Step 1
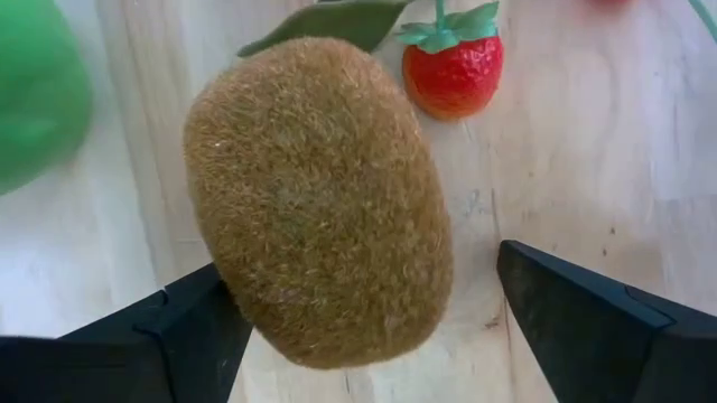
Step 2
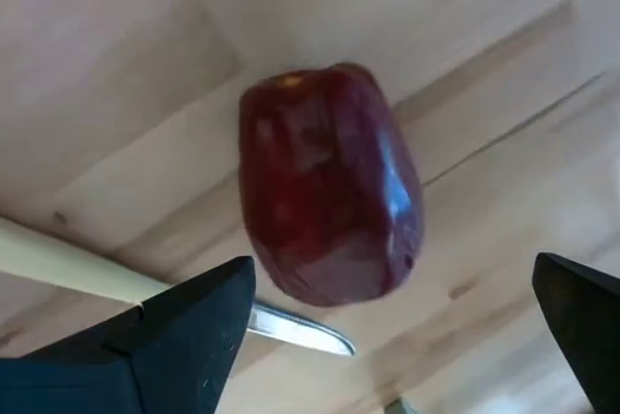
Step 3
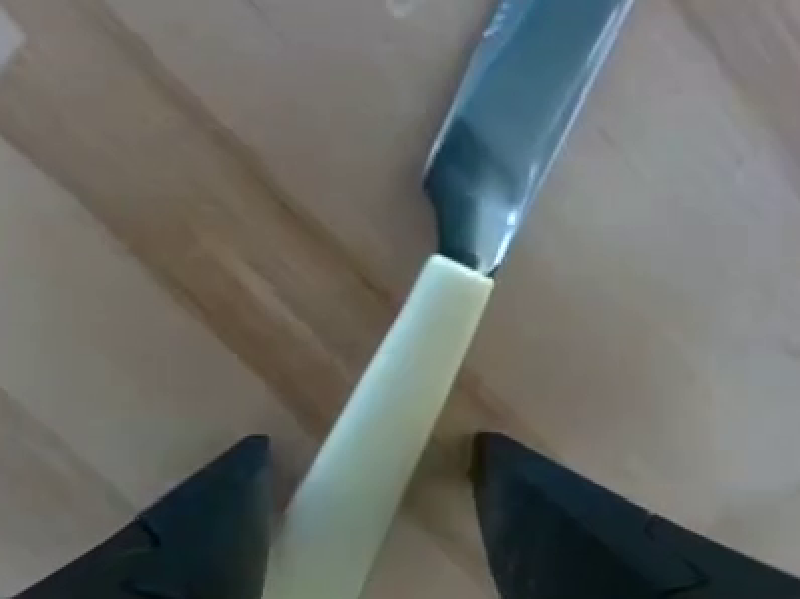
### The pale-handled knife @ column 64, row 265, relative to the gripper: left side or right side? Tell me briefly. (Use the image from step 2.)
From what I can see, left.

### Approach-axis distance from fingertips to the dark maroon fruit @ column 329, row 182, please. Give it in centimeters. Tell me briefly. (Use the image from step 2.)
1.2 centimeters more.

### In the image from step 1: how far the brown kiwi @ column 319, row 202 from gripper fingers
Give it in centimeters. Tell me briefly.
The gap is 4.8 centimeters.

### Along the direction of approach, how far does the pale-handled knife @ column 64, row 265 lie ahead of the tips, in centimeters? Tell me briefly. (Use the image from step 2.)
Roughly 3.7 centimeters.

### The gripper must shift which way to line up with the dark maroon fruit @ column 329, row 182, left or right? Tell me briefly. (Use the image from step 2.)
Easy: left.

